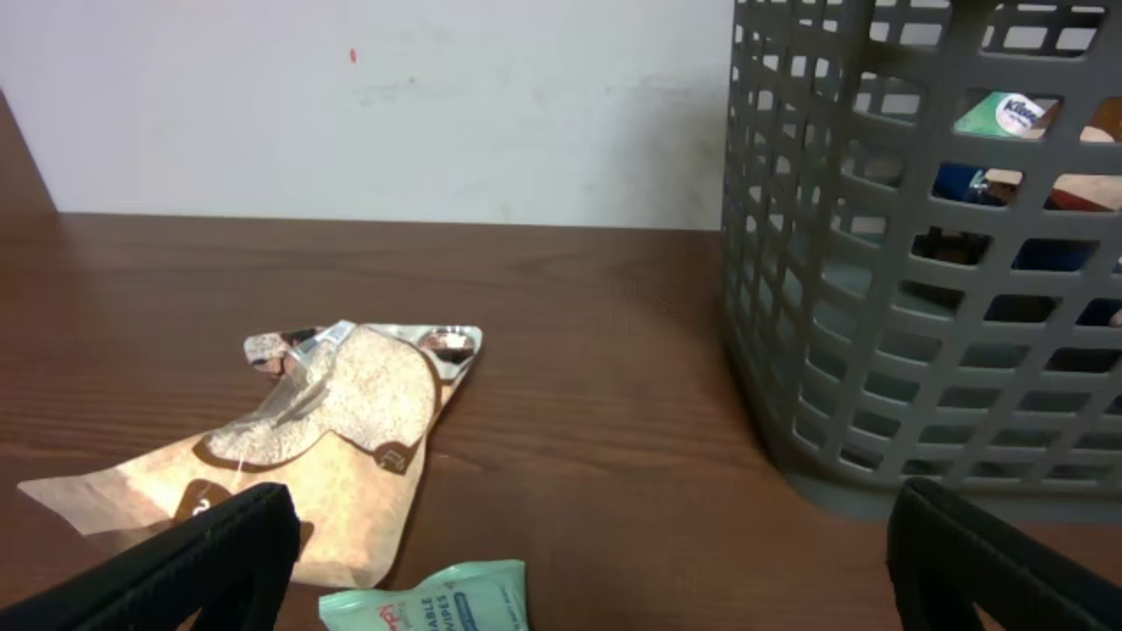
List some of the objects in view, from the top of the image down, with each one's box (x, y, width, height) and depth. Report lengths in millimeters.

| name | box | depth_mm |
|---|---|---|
| gray plastic basket | [722, 0, 400, 519] | 317 |
| beige plastic food bag | [19, 321, 463, 266] | 322 |

